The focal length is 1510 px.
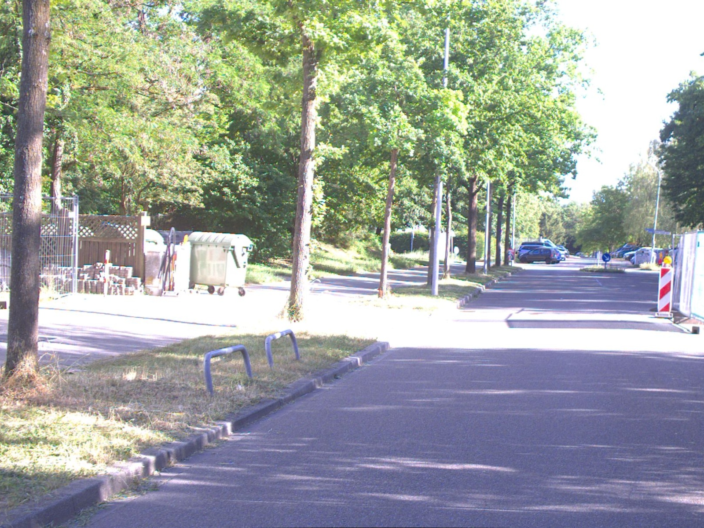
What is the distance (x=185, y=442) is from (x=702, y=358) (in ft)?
40.1

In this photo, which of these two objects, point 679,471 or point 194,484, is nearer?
point 194,484

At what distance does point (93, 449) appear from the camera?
9925 millimetres

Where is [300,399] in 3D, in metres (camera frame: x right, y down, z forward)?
(-0.51, 1.33, 14.90)

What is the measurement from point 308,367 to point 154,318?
7.98m

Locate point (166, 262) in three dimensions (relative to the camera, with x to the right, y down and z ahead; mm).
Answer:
(-4067, -34, 33108)

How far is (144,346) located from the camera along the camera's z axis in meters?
19.4

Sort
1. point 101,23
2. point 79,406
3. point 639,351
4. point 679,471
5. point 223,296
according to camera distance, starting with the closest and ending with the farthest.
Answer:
1. point 679,471
2. point 79,406
3. point 639,351
4. point 223,296
5. point 101,23

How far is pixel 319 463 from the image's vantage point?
10.7 m

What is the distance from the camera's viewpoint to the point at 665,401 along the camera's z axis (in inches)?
596

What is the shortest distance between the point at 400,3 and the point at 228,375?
30.9 feet

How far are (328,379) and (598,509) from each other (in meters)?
7.74

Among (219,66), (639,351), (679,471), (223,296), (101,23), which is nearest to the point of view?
(679,471)

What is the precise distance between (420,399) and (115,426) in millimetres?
4626

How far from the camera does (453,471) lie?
34.3 feet

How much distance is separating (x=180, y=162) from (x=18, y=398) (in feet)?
104

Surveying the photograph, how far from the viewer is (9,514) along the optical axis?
7929 millimetres

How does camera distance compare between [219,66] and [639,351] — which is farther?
[219,66]

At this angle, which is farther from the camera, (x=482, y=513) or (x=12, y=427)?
(x=12, y=427)

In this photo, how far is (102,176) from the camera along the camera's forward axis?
4360 centimetres

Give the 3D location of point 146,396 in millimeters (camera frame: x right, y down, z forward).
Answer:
(-1838, 1179, 13530)

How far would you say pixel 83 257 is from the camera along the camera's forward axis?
110 feet

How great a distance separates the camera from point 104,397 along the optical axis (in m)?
13.2
